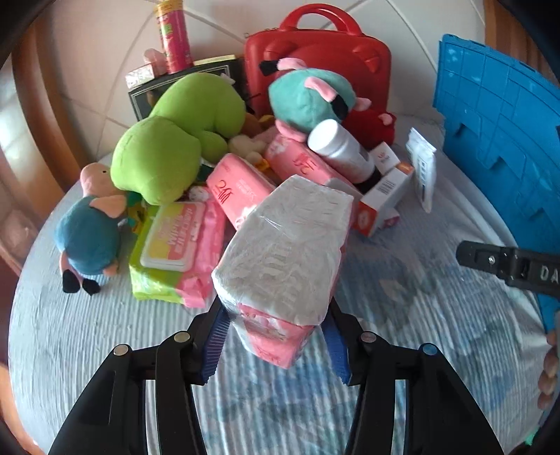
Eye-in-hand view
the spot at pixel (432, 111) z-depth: 53cm
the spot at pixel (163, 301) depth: 22cm
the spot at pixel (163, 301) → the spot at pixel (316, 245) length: 20cm
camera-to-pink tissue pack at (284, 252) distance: 9cm
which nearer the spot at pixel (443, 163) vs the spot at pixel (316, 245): the spot at pixel (316, 245)
